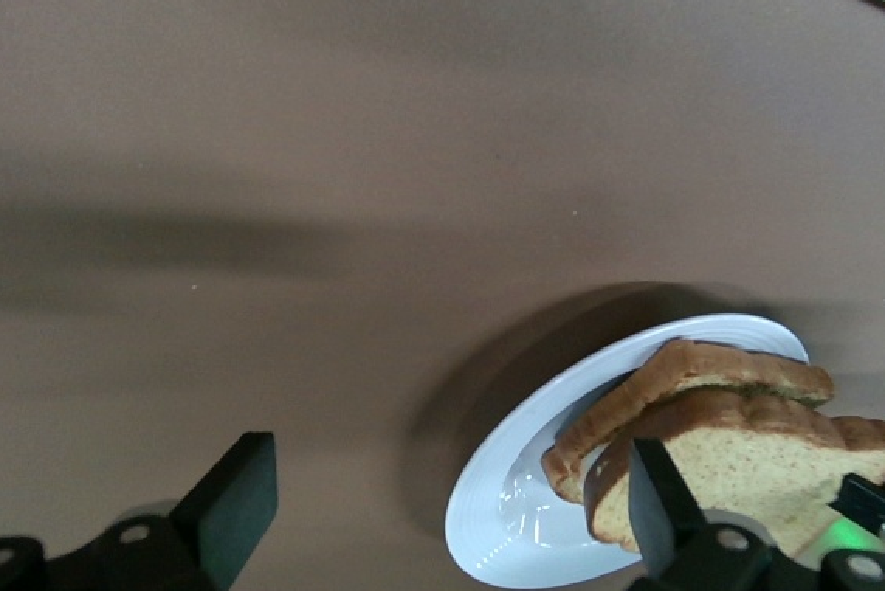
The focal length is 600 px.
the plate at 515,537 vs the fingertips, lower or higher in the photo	lower
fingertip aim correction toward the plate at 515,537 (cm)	right by 2.4 and down by 12.0
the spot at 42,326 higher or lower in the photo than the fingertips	higher
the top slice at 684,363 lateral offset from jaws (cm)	right by 9.5
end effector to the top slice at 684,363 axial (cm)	9.9
